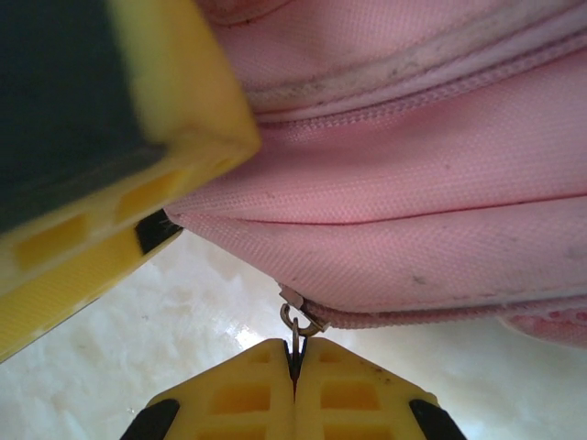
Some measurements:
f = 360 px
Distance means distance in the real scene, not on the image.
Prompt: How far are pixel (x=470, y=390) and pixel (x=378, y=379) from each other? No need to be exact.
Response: 91mm.

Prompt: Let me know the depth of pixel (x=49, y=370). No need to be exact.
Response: 205mm.

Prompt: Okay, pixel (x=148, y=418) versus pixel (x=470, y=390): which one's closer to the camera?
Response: Pixel (x=148, y=418).

